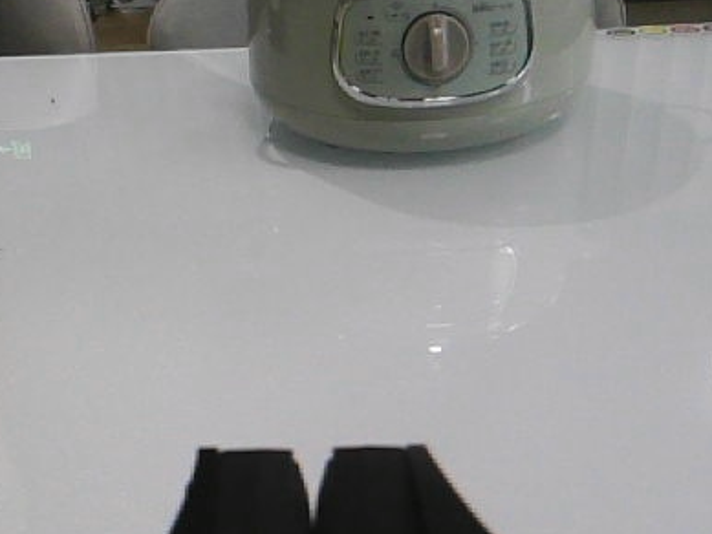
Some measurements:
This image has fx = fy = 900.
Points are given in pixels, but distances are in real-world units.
The spot at (174, 436) lies at a distance from the spot at (189, 355) of about 5.6 cm.
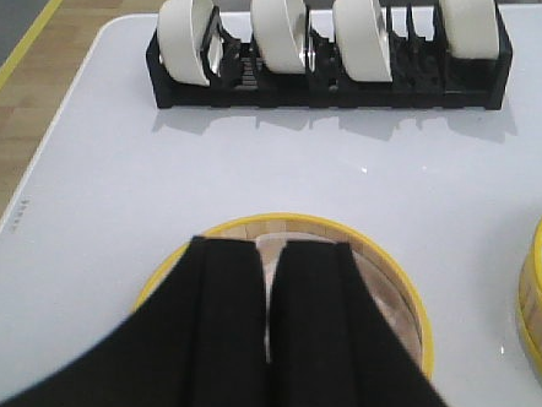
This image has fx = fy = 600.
The spot at (396, 396) lies at a distance from the spot at (254, 102) of about 64.7 cm.
